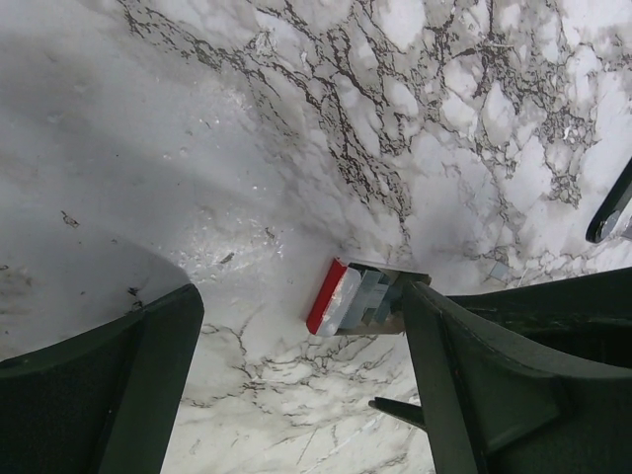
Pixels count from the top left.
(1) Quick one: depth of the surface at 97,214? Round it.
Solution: 0.12 metres
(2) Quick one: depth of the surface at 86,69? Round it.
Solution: 0.10 metres
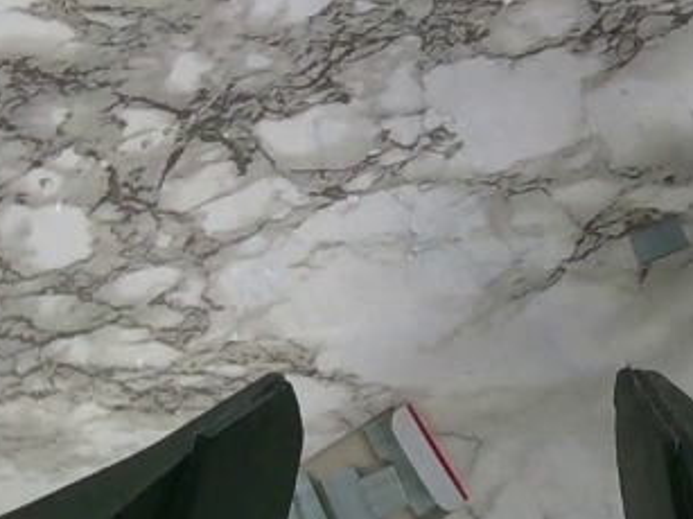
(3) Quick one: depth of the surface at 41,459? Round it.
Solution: 0.30 metres
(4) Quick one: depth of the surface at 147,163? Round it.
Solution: 0.31 metres
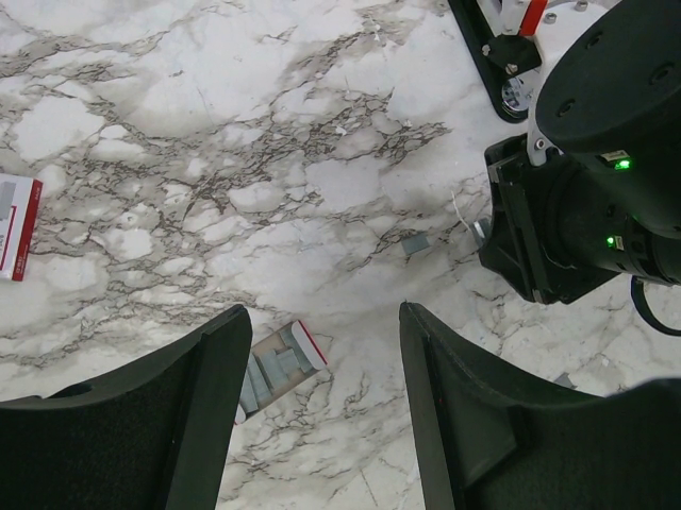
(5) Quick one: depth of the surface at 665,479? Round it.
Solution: 0.03 metres
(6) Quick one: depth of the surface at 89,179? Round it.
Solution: 0.29 metres
